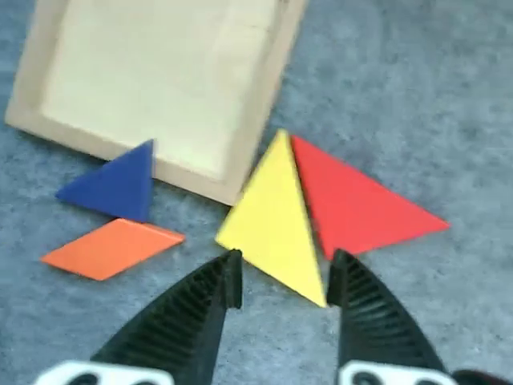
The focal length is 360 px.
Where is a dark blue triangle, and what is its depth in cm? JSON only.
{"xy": [116, 190], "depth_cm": 17.9}
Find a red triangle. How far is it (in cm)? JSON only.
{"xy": [361, 216], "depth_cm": 18.9}
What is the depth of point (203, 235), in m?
0.20
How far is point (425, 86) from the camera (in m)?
0.19
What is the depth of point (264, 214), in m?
0.19
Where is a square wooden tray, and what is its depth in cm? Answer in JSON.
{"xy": [116, 74], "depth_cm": 18.4}
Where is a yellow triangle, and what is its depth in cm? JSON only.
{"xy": [266, 226], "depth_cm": 18.8}
